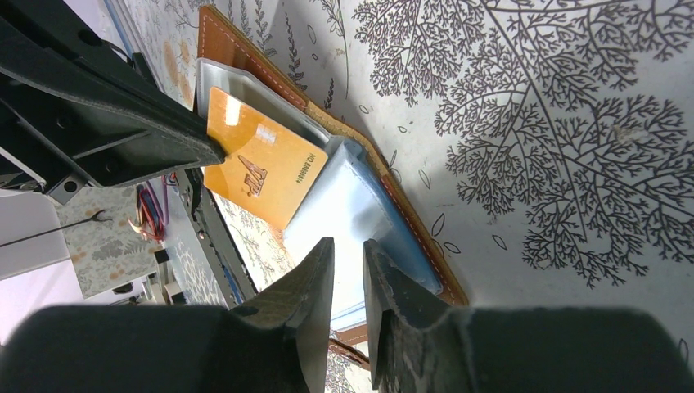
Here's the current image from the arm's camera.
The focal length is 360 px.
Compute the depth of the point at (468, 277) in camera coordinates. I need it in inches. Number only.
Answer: 4.8
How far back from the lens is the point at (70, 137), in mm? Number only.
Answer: 175
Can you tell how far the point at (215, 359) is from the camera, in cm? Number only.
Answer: 3.2
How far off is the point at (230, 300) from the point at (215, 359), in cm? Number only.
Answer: 40.8
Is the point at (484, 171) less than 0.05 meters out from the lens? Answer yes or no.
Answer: no
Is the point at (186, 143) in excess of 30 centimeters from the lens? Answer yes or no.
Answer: no
